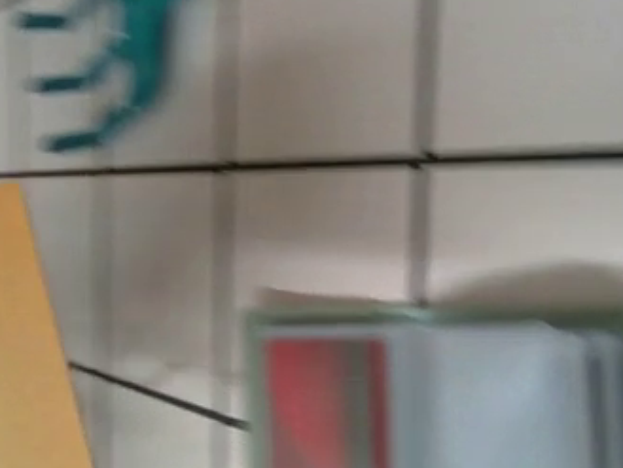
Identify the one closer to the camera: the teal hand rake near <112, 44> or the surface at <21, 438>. Of the teal hand rake near <112, 44> and the surface at <21, 438>, the shallower in depth is the surface at <21, 438>.
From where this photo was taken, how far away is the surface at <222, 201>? The camera is separated from the surface at <222, 201> by 30 cm.
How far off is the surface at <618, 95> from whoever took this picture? By my estimate, the surface at <618, 95> is 18 cm from the camera.
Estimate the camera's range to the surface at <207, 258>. The depth of the surface at <207, 258> is 31 cm.
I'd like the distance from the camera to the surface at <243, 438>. The image puts the surface at <243, 438> at a depth of 29 cm.
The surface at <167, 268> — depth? The camera is separated from the surface at <167, 268> by 33 cm.
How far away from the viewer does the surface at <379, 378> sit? By my estimate, the surface at <379, 378> is 23 cm from the camera.
